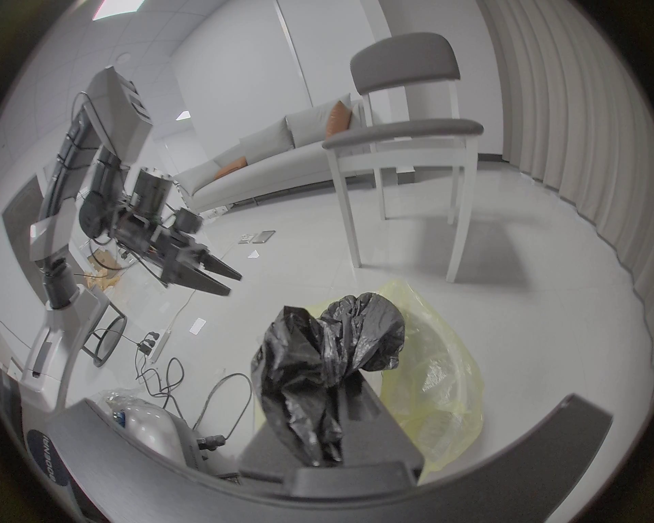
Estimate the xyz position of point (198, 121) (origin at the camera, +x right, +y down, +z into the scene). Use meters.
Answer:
(-1.935, -2.121, 1.824)

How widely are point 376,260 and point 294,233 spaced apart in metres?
0.55

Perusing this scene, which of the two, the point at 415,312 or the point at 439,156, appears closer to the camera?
the point at 415,312

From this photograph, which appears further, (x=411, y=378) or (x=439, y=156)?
(x=439, y=156)

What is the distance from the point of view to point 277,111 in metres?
1.65

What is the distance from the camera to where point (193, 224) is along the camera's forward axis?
209 mm

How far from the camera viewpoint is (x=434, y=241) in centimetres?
64.9

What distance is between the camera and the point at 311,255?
80.7 centimetres

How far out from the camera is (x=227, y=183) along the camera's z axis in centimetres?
165.4

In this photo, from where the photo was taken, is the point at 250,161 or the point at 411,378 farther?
the point at 250,161

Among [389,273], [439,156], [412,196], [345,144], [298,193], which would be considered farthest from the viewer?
[298,193]

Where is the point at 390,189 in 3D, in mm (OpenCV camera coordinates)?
(472, -536, 1199)

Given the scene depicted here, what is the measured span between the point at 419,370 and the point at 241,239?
128.3 centimetres

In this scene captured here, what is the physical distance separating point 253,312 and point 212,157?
2895 millimetres

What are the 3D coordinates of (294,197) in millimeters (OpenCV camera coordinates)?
(-311, -627, 1636)

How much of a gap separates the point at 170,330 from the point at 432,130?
1183mm

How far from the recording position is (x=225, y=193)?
1.72 m

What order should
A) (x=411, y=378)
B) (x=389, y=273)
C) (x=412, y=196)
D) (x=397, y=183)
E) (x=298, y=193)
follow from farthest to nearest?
1. (x=298, y=193)
2. (x=397, y=183)
3. (x=412, y=196)
4. (x=389, y=273)
5. (x=411, y=378)

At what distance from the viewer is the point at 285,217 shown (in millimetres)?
1268

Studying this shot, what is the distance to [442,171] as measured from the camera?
4.169ft

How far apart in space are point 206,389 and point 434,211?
4.005 feet

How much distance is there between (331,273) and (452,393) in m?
0.57

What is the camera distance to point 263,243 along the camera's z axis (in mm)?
1031
